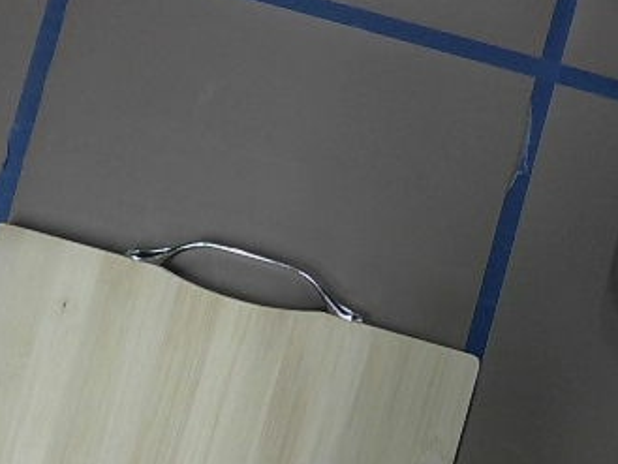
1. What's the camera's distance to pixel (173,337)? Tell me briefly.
The camera depth at pixel (173,337) is 414 millimetres.
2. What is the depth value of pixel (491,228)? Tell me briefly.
Pixel (491,228) is at a depth of 428 millimetres.
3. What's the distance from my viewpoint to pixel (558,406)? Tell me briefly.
Along the camera's viewing axis, pixel (558,406) is 418 millimetres out.
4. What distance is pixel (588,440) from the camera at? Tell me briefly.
Looking through the camera, pixel (588,440) is about 416 millimetres away.
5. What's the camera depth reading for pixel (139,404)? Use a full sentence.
The estimated depth of pixel (139,404) from the camera is 410 millimetres.
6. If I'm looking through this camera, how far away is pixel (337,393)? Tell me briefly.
The range from the camera to pixel (337,393) is 411 millimetres.
